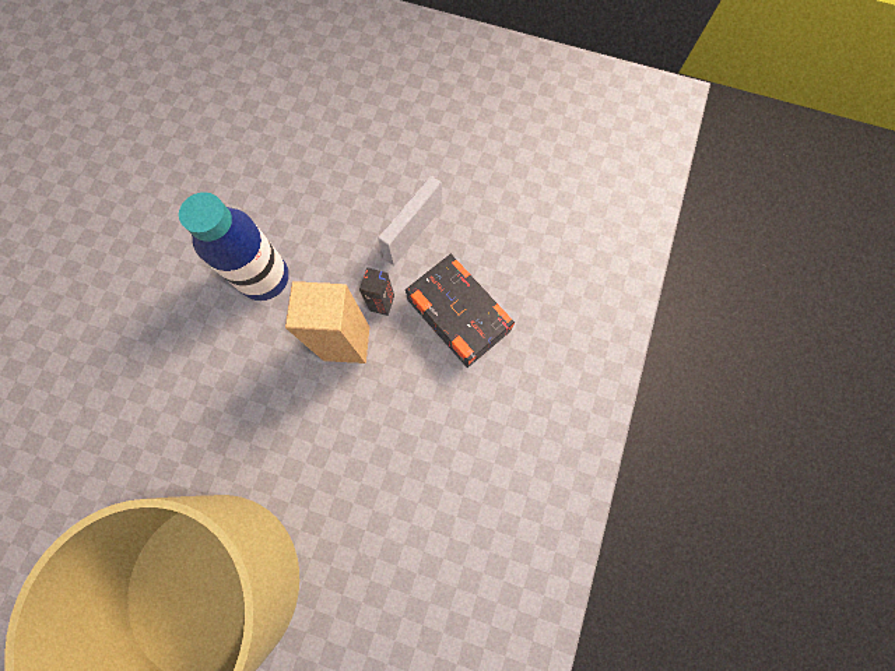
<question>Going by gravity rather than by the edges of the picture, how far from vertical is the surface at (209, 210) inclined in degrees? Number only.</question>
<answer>90</answer>
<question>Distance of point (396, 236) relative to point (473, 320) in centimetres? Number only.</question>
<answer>9.4</answer>
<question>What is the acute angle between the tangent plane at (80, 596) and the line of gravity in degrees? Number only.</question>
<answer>2</answer>
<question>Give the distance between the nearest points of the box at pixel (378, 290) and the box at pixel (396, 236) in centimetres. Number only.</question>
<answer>2.7</answer>
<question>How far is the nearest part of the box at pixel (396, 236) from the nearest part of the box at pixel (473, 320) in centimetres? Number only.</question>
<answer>3.3</answer>
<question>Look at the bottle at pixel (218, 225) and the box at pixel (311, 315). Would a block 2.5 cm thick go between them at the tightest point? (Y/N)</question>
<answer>Y</answer>
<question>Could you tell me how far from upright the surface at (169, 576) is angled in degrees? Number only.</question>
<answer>90</answer>
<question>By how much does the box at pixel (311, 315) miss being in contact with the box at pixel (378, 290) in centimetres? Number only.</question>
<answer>1.4</answer>
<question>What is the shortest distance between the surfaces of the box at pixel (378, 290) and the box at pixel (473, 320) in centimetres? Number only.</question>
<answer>1.2</answer>
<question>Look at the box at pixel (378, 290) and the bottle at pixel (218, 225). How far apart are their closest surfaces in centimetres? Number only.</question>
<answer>7.9</answer>
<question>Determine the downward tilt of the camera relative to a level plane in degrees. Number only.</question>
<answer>75</answer>
